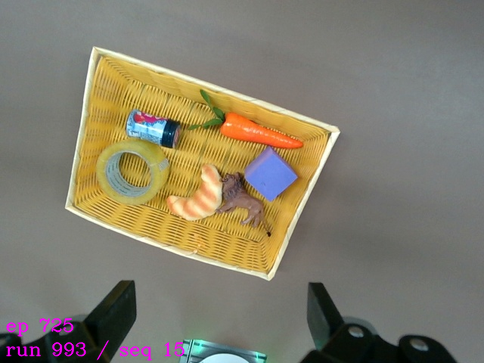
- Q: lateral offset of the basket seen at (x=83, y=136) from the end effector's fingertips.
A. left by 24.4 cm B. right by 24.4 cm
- A
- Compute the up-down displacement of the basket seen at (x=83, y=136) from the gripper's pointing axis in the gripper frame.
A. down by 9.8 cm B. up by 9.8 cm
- B
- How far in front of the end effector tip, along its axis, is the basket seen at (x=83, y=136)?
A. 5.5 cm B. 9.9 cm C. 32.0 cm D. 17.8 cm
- C
